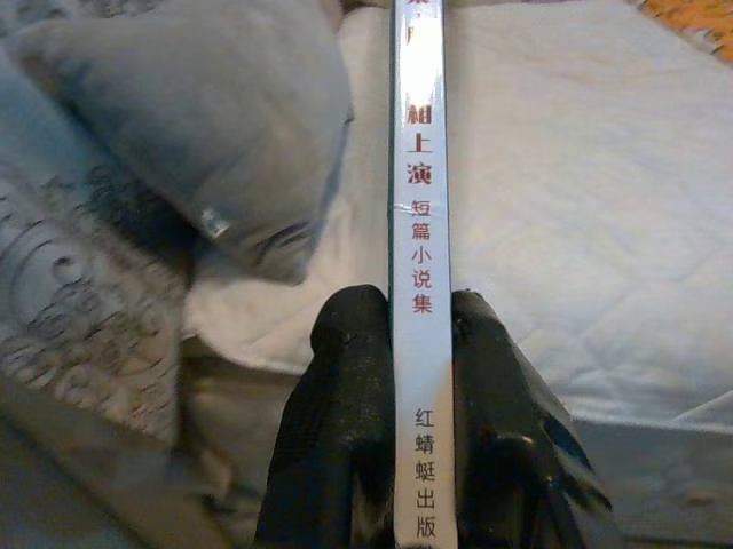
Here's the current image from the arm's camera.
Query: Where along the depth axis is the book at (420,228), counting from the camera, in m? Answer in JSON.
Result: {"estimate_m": 0.08}
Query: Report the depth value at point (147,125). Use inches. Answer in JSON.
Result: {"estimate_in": 12}
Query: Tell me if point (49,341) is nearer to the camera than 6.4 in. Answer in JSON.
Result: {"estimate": false}
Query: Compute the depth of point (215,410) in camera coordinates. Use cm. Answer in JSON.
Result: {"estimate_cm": 45}
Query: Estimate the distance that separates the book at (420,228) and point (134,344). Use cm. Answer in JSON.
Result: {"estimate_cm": 29}
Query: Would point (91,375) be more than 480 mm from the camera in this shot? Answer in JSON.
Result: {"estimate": false}
